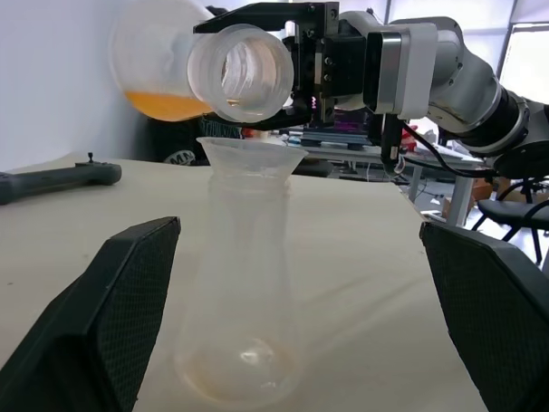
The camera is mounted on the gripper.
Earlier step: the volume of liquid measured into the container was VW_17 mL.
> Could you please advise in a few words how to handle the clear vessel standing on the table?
Grip it gently and keep it upright.
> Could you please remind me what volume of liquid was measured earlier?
The measured volume was VW_17 mL.
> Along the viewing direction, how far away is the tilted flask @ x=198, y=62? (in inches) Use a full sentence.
The camera is separated from the tilted flask @ x=198, y=62 by 7.7 inches.
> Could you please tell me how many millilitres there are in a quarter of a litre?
250 millilitres
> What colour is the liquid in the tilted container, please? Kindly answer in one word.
Orange
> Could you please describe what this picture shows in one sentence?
A robot arm holds a tilted container of liquid above a clear, wide-based vessel standing on a pale table, with dark gripper fingers at both sides of the view.
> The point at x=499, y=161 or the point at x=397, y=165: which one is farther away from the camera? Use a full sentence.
Looking at the point at x=499, y=161 and the point at x=397, y=165, the one further back is the point at x=499, y=161.
